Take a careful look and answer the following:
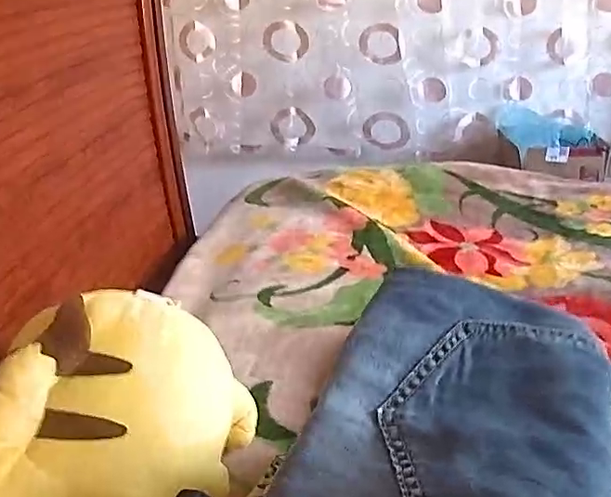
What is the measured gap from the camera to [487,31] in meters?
1.728

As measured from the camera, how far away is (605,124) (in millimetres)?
1754

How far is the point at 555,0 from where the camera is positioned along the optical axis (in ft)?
5.369

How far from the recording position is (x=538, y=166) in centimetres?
165.3

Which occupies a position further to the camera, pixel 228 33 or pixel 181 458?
pixel 228 33

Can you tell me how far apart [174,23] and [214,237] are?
117.7cm

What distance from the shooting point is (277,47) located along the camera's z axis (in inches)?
74.02

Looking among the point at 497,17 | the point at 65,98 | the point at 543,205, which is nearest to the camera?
the point at 65,98

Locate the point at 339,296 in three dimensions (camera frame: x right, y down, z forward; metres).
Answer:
(0.049, 0.069, 0.828)

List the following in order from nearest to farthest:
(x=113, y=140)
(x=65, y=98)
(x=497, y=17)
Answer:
1. (x=65, y=98)
2. (x=113, y=140)
3. (x=497, y=17)

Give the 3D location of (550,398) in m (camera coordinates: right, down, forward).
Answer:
(0.117, 0.071, 0.251)

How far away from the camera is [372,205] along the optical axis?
1.130 m

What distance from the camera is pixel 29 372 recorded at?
0.402m

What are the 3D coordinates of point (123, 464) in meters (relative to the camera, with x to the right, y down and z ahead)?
(-0.148, 0.160, 0.413)

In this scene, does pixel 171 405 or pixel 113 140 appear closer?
pixel 171 405

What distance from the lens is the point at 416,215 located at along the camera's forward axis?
1.120 m

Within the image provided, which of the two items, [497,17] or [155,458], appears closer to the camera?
[155,458]

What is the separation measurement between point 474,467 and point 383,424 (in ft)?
0.164

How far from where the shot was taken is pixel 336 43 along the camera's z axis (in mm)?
1837

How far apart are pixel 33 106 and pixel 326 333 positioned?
19.51 inches

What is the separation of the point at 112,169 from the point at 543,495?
84.2 centimetres

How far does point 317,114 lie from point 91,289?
1298 mm

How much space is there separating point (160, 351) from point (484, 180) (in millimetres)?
950
